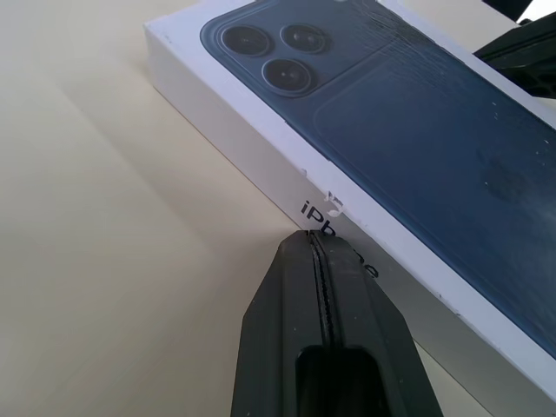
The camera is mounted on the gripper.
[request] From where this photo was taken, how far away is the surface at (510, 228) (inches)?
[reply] 3.6 in
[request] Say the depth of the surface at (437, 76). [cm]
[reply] 11.8 cm
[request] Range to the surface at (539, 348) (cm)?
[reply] 7.6 cm
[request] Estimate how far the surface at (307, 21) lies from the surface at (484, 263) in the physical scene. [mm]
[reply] 96 mm
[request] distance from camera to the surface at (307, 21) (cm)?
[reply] 11.9 cm
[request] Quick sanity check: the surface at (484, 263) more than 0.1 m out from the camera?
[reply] Nope
